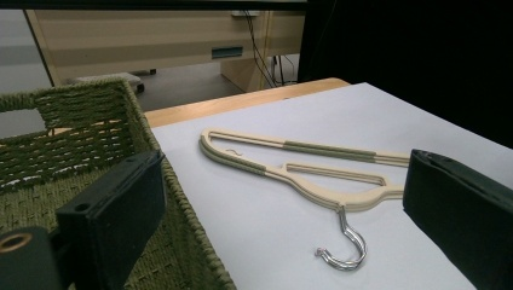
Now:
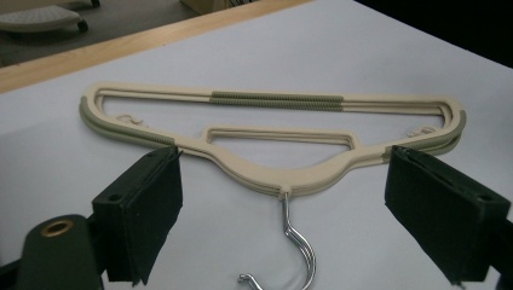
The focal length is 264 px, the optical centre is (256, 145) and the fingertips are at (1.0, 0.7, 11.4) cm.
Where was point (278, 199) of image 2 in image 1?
[335, 211]
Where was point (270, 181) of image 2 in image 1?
[332, 198]
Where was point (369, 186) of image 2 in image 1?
[398, 211]
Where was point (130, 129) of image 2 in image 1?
[236, 158]
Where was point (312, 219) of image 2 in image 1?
[360, 226]
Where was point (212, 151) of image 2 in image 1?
[291, 177]
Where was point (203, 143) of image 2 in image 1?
[284, 171]
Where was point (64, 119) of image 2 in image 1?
[187, 148]
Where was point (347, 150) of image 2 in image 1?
[381, 186]
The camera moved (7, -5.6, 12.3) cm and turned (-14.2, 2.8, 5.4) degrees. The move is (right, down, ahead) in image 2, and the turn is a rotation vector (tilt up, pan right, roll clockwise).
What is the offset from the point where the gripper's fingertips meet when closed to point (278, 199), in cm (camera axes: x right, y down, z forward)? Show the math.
Match in image 1: (335, 211)
Lens distortion: small
Without the rotation = (335, 211) rotated by (14.2, -2.8, -5.4) degrees = (322, 137)
Disparity in y = 137 - 199 = -62 px
Pixels from centre = 137 - 145 = -8 px
Depth = (focal length · move down - pixels from centre · move ahead) / disparity = (264 · (-5.6) - (-8) · 12.3) / (-62) = (-1478.4 - (-98.4)) / (-62) = -1380 / (-62) = 22.3 cm
Right of the camera = (x - centre x) · depth / focal length = (278 - 256) · 22.3 / 264 = 1.9 cm
Down from the camera = (y - centre y) · depth / focal length = (199 - 145) · 22.3 / 264 = 4.6 cm
From the fingertips = (right, down, depth) - fingertips = (1.9, 4.6, 22.3) - (1.0, 0.7, 11.4) = (0.9, 3.9, 10.9) cm
Between the fingers? no
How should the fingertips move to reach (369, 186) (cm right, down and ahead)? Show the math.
Match in image 1: (398, 211)
Lens distortion: small
Without the rotation = (398, 211) rotated by (14.2, -2.8, -5.4) degrees = (381, 131)
Disparity in y = 131 - 186 = -55 px
Pixels from centre = 131 - 145 = -14 px
Depth = (focal length · move down - pixels from centre · move ahead) / disparity = (264 · (-5.6) - (-14) · 12.3) / (-55) = (-1478.4 - (-172.2)) / (-55) = -1306.2 / (-55) = 23.7 cm
Right of the camera = (x - centre x) · depth / focal length = (369 - 256) · 23.7 / 264 = 10.1 cm
Down from the camera = (y - centre y) · depth / focal length = (186 - 145) · 23.7 / 264 = 3.7 cm
From the fingertips = (right, down, depth) - fingertips = (10.1, 3.7, 23.7) - (1.0, 0.7, 11.4) = (9.1, 3.0, 12.3) cm
Between the fingers? no
